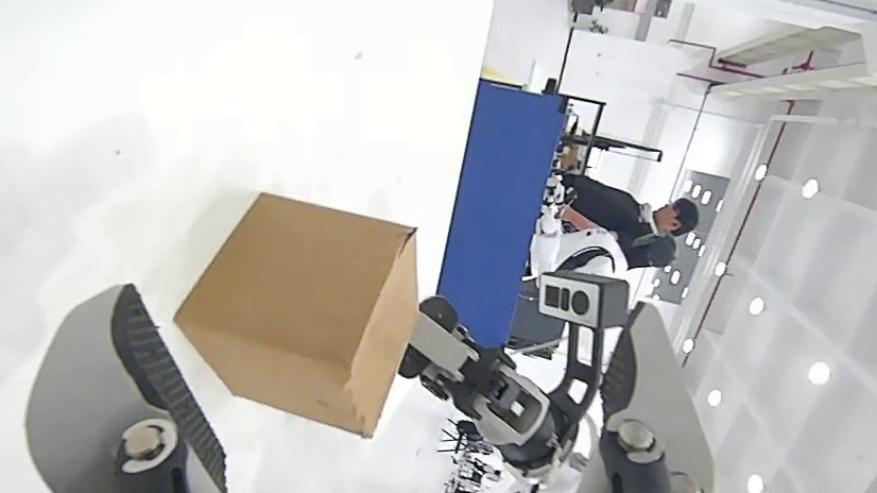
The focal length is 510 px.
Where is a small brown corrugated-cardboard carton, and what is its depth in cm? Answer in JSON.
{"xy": [303, 311], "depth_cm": 21.3}
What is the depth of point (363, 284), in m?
0.219
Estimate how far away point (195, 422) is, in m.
0.094
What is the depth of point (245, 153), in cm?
22.9
